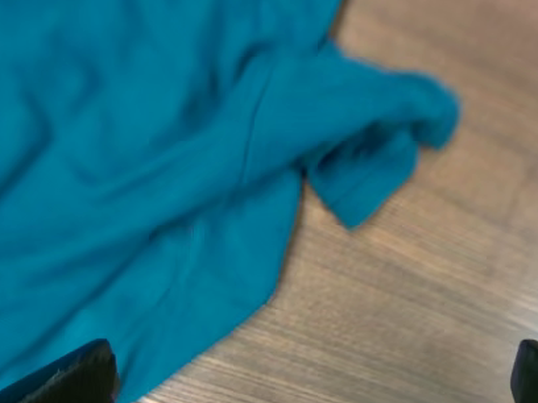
The horizontal and vertical correction to target the blue cloth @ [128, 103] is 9 centimetres to the left and 3 centimetres up.
The along-axis distance from the fingertips to the blue cloth works out to 14 centimetres.
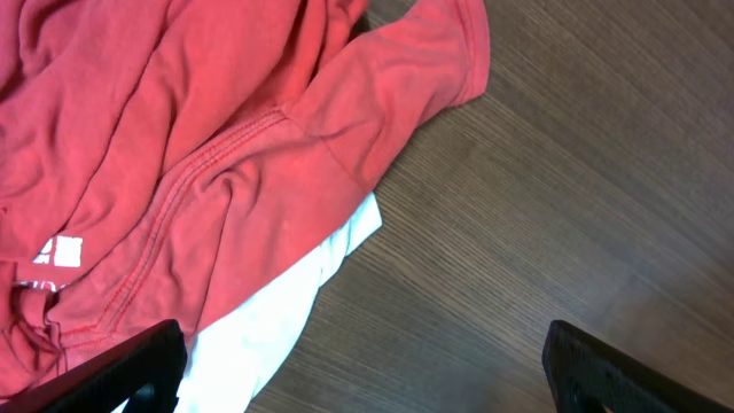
The horizontal and vertical correction to target the sleeve @ [408, 70] is 2 centimetres to the right and 5 centimetres up.
The along-axis distance from the fingertips to the red garment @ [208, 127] works out to 11 centimetres.
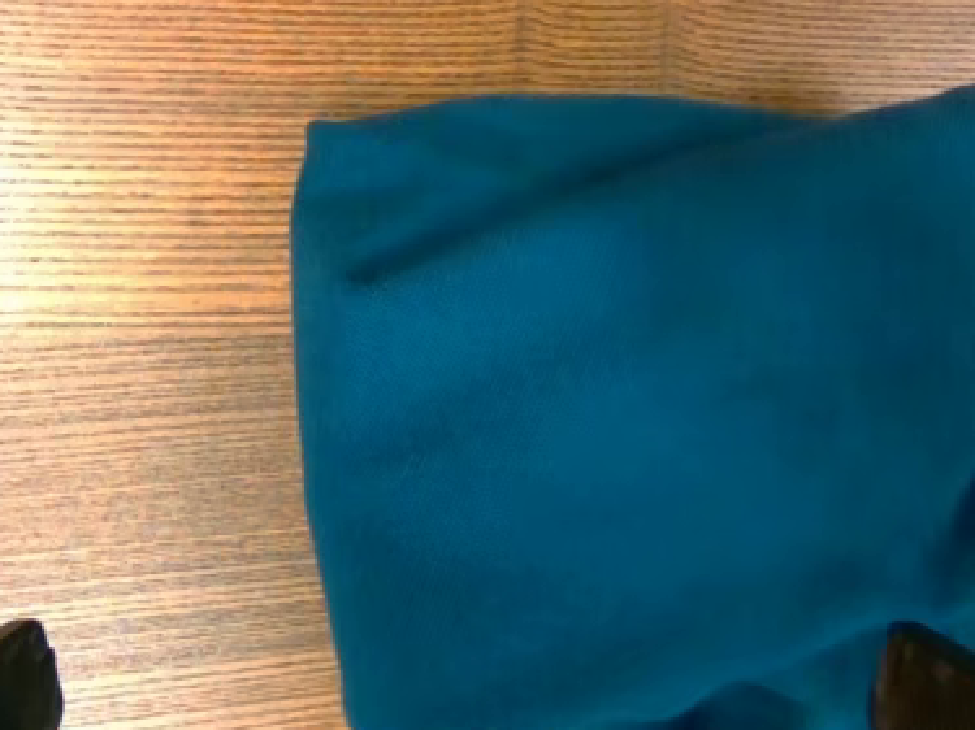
The along-axis distance from the fingertips to the blue cloth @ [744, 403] works out to 8 centimetres.
